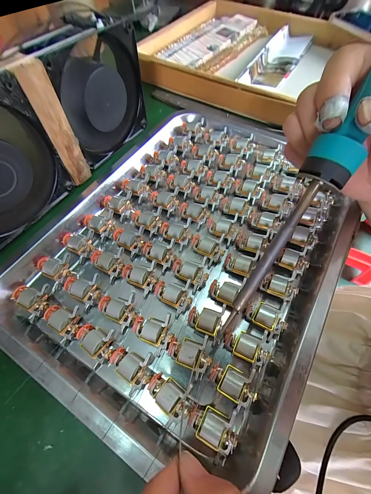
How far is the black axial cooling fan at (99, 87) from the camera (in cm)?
26.4
